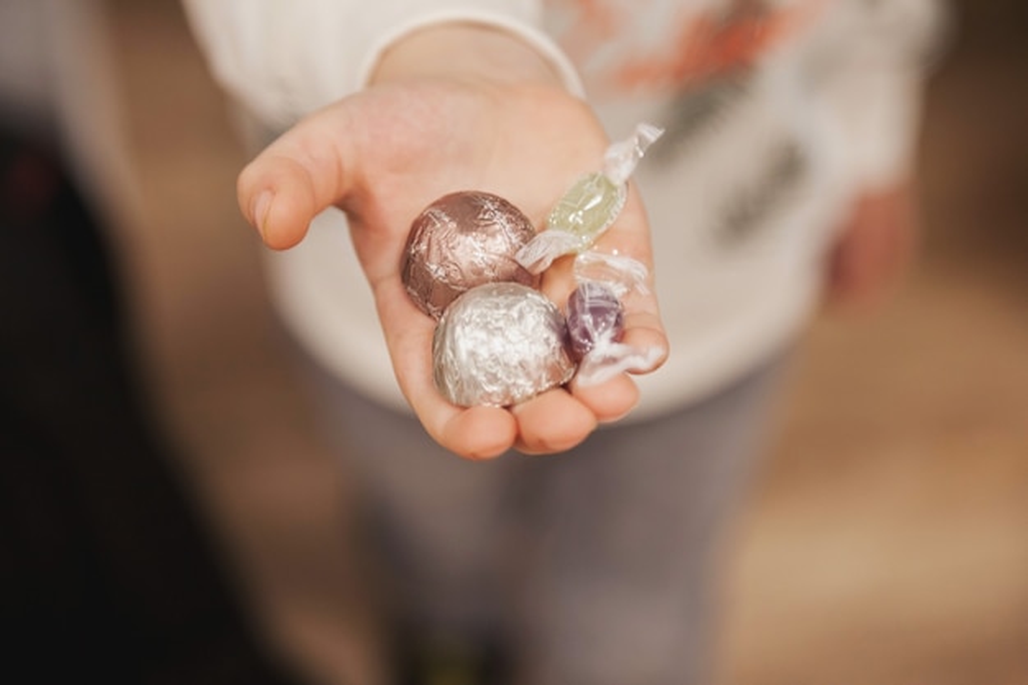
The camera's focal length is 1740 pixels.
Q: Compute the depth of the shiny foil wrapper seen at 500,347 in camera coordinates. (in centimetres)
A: Roughly 43.4 cm
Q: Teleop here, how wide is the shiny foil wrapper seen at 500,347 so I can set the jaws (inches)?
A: Roughly 1.3 in
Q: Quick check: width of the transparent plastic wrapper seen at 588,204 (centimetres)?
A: Roughly 1.4 cm
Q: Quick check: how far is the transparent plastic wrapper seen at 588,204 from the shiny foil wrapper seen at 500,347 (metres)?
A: Roughly 0.042 m
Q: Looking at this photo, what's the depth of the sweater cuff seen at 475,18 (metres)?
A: Roughly 0.449 m
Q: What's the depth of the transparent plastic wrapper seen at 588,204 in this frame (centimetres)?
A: Roughly 43.0 cm
